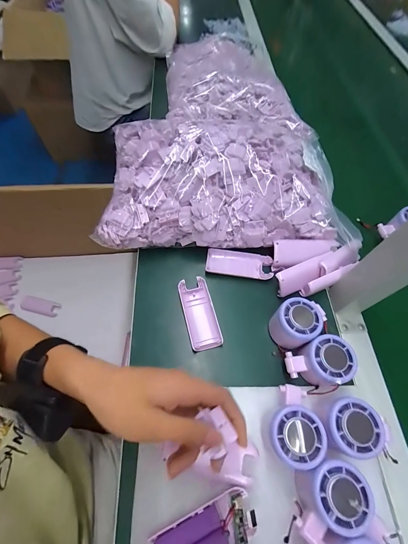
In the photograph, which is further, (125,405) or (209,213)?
(209,213)

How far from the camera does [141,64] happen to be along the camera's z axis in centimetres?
77.4

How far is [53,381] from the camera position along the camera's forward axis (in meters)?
0.25

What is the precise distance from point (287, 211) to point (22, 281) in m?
0.78

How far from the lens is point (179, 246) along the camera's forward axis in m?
0.42

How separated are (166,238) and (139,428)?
26.3 cm

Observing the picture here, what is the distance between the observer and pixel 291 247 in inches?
15.70

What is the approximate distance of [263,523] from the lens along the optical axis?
0.904 ft

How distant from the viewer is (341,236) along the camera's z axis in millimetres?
403

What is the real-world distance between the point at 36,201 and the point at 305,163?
61.1 cm

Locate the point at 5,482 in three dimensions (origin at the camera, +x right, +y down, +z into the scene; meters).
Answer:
(-0.174, 0.185, 0.226)

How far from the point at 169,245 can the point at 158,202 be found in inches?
2.81

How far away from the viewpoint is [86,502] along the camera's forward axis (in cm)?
35.8

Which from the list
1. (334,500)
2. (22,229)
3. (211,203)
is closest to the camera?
(334,500)

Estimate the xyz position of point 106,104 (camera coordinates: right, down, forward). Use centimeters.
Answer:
(-30.9, -53.2, 81.7)

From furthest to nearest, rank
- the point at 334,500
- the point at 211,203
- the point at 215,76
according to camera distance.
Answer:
the point at 215,76 → the point at 211,203 → the point at 334,500

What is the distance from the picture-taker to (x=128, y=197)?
389 mm

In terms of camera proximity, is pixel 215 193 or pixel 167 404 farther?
pixel 215 193

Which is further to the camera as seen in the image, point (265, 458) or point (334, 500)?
point (265, 458)

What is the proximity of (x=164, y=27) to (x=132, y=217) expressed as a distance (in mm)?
660

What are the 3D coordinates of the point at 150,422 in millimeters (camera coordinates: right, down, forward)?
(-44, 125, 213)

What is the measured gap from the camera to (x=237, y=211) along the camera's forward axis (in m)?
0.38

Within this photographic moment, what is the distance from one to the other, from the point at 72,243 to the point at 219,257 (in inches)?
22.03
